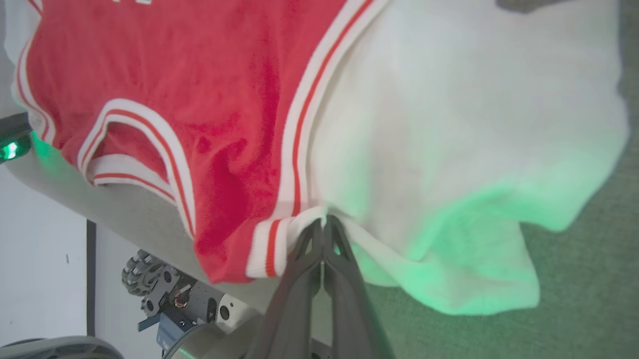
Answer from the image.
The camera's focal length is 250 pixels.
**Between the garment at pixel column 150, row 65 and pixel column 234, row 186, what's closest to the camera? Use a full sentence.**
When the garment at pixel column 150, row 65 and pixel column 234, row 186 are compared by distance to the camera, the closer is pixel column 234, row 186.

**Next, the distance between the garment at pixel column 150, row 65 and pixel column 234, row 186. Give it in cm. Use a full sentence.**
The Euclidean distance from the garment at pixel column 150, row 65 to pixel column 234, row 186 measures 10.5 cm.

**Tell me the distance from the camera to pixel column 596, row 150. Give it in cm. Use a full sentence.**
From the viewpoint of this photo, pixel column 596, row 150 is 6.3 cm away.

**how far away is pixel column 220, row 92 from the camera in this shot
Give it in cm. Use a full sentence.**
The camera's distance to pixel column 220, row 92 comes out to 13.7 cm.

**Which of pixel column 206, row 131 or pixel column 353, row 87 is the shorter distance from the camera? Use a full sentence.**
Of the two, pixel column 206, row 131 and pixel column 353, row 87, the one nearest the camera is pixel column 353, row 87.

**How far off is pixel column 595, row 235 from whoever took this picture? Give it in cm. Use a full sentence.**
The estimated depth of pixel column 595, row 235 from the camera is 7.8 cm.

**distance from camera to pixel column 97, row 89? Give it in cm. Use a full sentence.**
Looking through the camera, pixel column 97, row 89 is about 18.5 cm away.

